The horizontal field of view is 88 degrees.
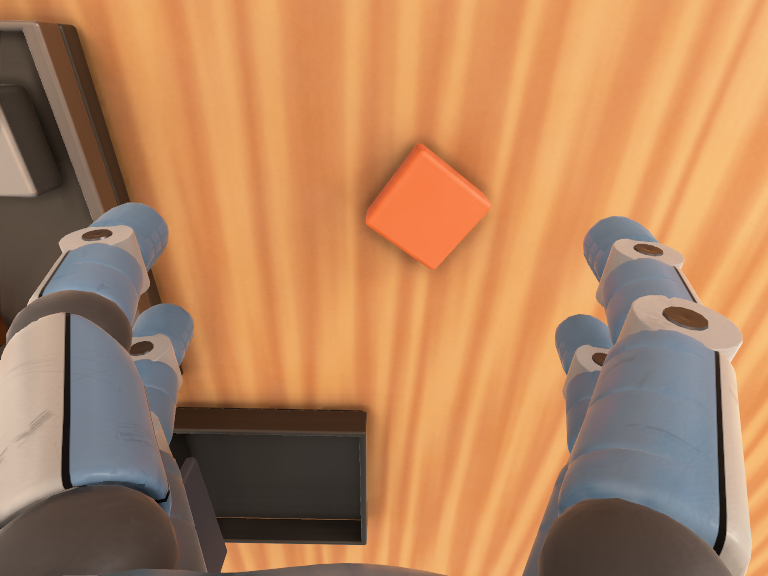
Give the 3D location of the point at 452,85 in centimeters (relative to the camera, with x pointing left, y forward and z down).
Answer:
(-3.5, 20.1, -10.3)

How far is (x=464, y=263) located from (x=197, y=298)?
179 mm

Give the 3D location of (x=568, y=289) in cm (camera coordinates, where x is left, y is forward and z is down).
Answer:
(-12.1, 26.1, 0.1)

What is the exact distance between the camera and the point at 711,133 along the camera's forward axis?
0.695ft

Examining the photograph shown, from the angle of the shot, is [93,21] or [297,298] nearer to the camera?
[93,21]

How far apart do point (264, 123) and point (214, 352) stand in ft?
0.55

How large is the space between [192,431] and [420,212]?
0.23m

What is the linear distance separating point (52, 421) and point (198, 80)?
0.20 metres

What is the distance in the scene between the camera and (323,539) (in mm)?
372

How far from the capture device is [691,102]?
20.4cm

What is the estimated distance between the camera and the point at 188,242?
246 mm

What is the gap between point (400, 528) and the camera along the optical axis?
40.4 centimetres

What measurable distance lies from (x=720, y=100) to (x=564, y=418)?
236mm

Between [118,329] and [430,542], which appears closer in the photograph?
[118,329]

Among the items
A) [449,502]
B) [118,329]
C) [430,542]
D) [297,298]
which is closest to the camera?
[118,329]

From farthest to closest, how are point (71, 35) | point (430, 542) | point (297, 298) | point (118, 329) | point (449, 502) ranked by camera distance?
1. point (430, 542)
2. point (449, 502)
3. point (297, 298)
4. point (71, 35)
5. point (118, 329)

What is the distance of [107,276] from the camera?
8.6 centimetres

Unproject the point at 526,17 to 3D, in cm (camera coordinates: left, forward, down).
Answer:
(-6.7, 18.7, -12.7)

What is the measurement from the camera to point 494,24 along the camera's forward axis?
0.618 ft

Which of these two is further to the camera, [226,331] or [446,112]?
[226,331]

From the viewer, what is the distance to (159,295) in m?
0.26

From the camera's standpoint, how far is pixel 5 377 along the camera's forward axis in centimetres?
5.8
